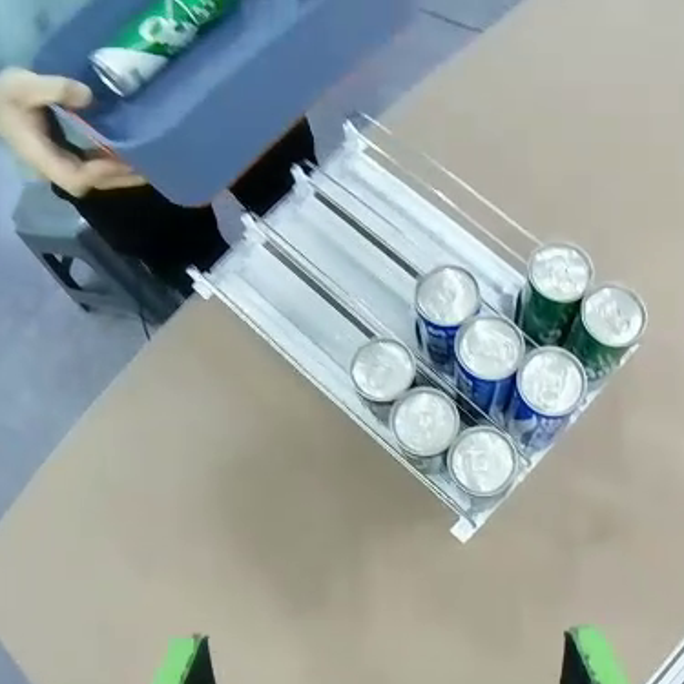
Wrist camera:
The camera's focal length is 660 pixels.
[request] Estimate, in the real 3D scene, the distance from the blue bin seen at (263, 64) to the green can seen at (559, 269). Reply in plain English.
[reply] The distance is about 27 centimetres.
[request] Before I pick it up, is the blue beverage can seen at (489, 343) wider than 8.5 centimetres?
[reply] nope
